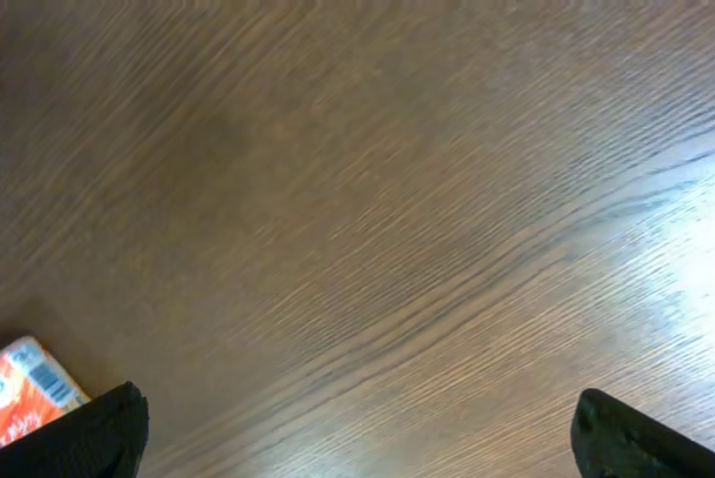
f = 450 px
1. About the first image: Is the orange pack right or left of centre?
Left
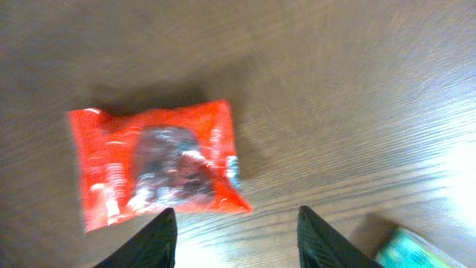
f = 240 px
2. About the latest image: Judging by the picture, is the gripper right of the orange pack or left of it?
Right
